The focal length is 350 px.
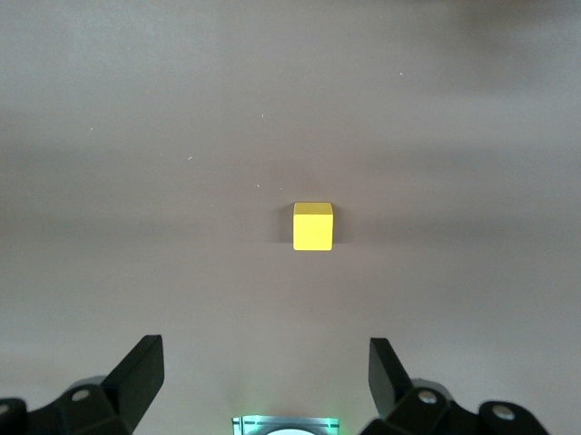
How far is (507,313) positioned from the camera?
0.533 m

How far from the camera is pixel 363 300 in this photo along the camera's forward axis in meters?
0.532

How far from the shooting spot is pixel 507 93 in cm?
42.1

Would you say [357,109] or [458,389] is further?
[458,389]

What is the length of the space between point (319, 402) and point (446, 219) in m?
0.385

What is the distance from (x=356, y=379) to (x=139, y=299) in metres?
0.378

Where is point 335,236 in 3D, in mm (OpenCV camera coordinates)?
(60, 24, 496)

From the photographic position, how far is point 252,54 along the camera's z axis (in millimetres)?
414

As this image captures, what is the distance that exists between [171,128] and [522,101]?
1.434ft

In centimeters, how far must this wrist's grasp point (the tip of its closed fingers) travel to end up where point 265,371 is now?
47.1

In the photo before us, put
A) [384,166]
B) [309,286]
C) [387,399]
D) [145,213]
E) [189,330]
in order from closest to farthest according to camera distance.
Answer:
[387,399] < [384,166] < [145,213] < [309,286] < [189,330]

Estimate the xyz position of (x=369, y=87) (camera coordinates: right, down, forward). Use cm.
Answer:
(9.3, -15.9, 42.3)

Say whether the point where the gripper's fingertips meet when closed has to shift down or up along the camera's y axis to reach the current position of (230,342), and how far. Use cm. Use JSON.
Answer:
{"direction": "down", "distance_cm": 14.1}

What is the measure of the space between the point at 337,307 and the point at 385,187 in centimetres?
20.0

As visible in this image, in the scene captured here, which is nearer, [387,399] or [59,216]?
[387,399]

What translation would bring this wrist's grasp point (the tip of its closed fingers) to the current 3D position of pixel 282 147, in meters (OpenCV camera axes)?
(-0.002, -0.152, 0.289)

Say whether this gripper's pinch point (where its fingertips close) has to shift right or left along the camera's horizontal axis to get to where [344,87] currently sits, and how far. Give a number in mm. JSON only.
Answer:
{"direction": "right", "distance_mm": 73}

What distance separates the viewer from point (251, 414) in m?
0.629

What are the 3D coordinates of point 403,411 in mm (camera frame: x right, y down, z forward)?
(31, 55, 99)

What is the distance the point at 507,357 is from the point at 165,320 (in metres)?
0.553

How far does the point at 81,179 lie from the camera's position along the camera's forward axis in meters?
0.476

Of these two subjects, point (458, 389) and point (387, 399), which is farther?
point (458, 389)

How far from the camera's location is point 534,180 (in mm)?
458

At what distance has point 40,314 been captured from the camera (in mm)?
559

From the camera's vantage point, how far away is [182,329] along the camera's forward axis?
0.562 m

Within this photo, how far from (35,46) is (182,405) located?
1.938ft

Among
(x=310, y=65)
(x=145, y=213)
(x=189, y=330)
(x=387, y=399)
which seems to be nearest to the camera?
(x=387, y=399)
